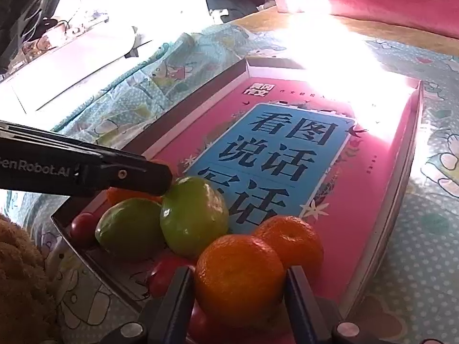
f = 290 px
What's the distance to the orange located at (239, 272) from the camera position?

10.4 cm

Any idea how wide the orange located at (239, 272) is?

3.5 cm

